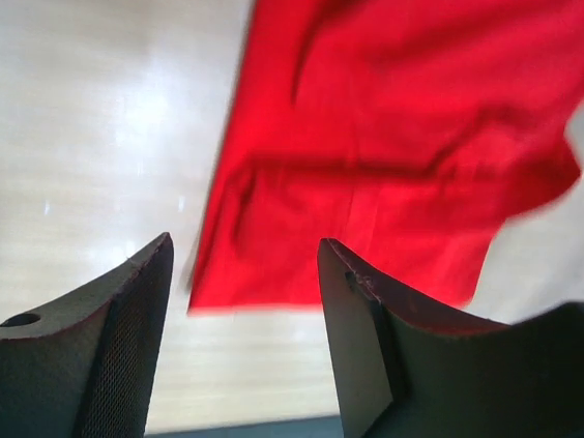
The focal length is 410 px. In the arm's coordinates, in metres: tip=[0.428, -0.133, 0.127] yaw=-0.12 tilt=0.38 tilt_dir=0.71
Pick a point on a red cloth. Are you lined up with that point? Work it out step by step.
Red cloth: at (414, 81)
Going straight down, the gripper lands at: (200, 118)
Offset right in the picture ≈ 0.136 m
Offset up in the picture ≈ 0.013 m
Picture right, in the arm's axes = (cos(yaw), sin(yaw)) = (cos(-0.12), sin(-0.12)) = (0.993, -0.120)
Picture up, in the arm's axes = (-sin(yaw), cos(yaw)) = (0.120, 0.993)
Move = offset right × picture right + offset up × picture up = 0.136 × (0.993, -0.120) + 0.013 × (0.120, 0.993) = (0.137, -0.003) m
Goal = tip + move = (0.428, -0.133) + (0.137, -0.003) = (0.565, -0.136) m
Distance to move = √(0.137² + (-0.003)²) = 0.137 m
Lined up (within 0.02 m)? 0.137 ≥ 0.02, so no
